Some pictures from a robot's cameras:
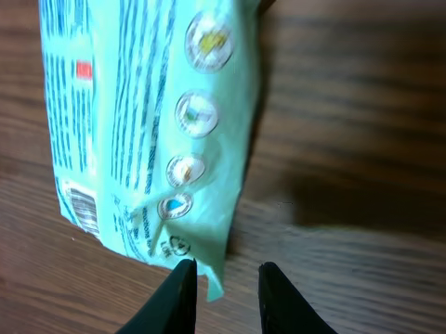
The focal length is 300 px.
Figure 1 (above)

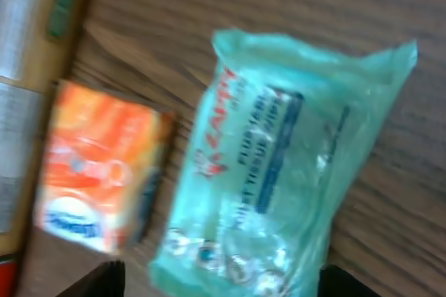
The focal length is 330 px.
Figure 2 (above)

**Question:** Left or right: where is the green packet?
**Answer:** right

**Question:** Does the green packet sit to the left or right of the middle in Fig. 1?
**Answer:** left

